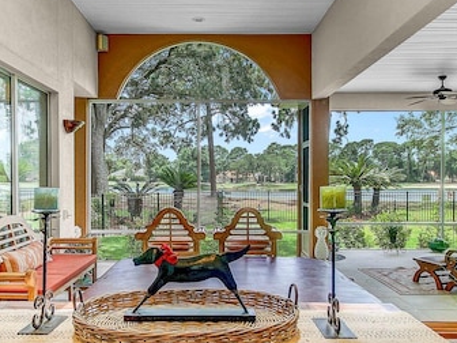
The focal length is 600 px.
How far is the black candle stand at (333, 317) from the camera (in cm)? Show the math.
Edges: (327, 212), (341, 338)
Actual size ≈ 38.9 cm
Size in the image = √((341 - 327)² + (338 - 212)²) = 127 px
Distance from the camera = focal length × actual size / size in the image = 600 × 38.9 / 127 = 183.8 cm
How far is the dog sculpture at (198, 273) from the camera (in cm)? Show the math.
Edges: (133, 309), (246, 309)
Actual size ≈ 34.2 cm
Size in the image = 246 - 133 = 113 px
Distance from the camera = focal length × actual size / size in the image = 600 × 34.2 / 113 = 181.6 cm
